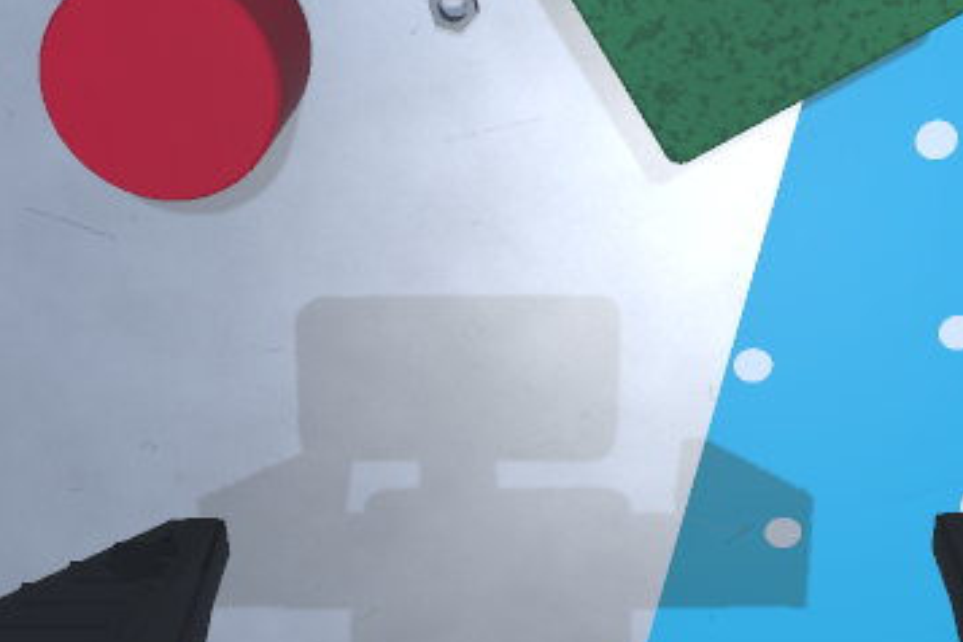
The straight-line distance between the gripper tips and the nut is 20.0 centimeters.
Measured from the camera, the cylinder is 30.4 centimeters away.
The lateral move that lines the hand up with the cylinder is 8.0 centimeters left.
